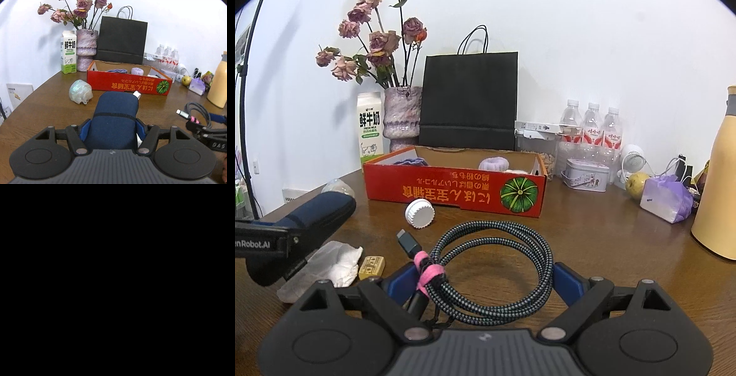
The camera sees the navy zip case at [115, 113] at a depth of 6 in.
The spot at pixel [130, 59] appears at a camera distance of 22 in.
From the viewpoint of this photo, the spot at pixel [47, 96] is 12 in away.
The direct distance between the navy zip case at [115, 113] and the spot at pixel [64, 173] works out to 4 in.
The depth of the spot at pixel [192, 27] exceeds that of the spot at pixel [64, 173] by 20 in.
